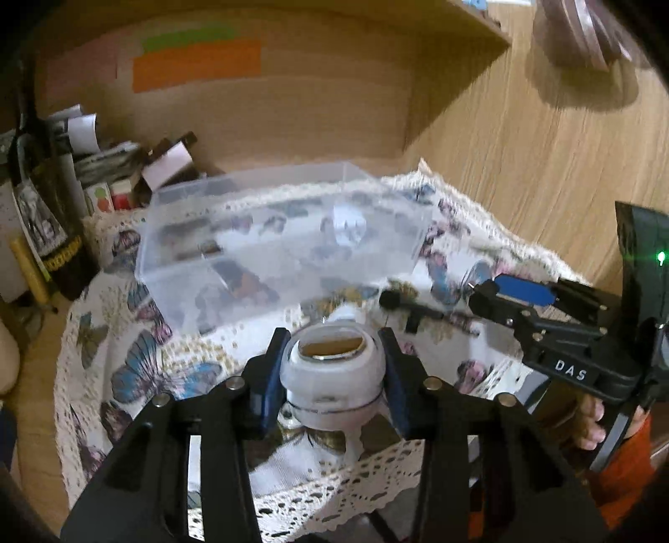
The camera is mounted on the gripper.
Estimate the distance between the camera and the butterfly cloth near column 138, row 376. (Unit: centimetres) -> 14.4
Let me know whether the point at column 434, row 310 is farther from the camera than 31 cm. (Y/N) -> N
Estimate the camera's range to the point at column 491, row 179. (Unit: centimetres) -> 35.2
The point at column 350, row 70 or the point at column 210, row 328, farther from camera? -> point at column 350, row 70
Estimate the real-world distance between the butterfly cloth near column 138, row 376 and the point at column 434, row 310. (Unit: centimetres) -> 26.0
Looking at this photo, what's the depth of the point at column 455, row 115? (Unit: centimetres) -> 36.9
